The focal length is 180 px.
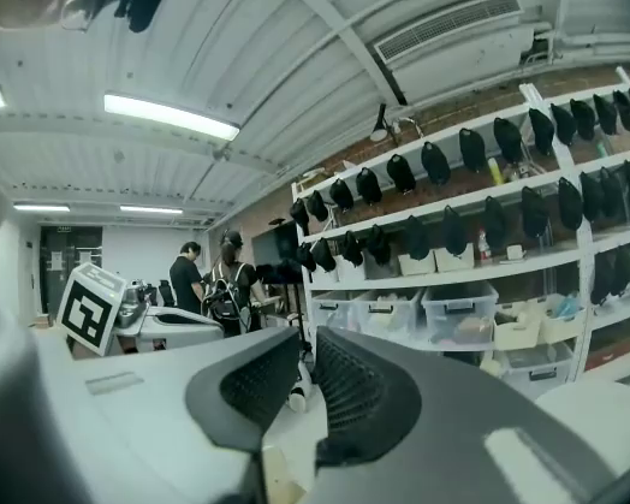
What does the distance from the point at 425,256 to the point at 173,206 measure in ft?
14.140

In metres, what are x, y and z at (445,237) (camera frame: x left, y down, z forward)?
(-0.715, -0.069, 0.868)

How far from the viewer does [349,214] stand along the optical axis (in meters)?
1.996

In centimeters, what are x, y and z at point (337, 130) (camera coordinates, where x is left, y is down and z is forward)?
(-30.2, -159.9, 207.8)

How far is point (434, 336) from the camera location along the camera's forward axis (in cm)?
93.9

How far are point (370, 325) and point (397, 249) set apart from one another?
1.886ft

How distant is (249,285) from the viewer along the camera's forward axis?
4.023 ft

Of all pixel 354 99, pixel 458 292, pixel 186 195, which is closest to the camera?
pixel 458 292

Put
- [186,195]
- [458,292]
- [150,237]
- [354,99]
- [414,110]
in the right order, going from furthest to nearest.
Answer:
1. [150,237]
2. [186,195]
3. [354,99]
4. [414,110]
5. [458,292]

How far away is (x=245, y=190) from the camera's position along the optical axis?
350.1 centimetres

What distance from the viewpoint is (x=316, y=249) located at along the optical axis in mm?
1427

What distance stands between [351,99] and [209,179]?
2708 millimetres

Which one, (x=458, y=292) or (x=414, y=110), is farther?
(x=414, y=110)

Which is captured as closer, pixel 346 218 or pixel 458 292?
pixel 458 292

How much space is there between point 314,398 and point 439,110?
2898 millimetres

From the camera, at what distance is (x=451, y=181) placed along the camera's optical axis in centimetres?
128.6

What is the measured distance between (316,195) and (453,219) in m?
0.989

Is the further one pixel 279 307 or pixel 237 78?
pixel 279 307

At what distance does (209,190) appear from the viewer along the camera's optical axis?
10.793ft

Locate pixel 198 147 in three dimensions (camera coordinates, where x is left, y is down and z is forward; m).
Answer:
(1.437, -1.273, 1.780)

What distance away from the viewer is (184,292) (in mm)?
1730

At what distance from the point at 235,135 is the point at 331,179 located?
1.049 m

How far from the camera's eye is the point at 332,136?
2.210 metres
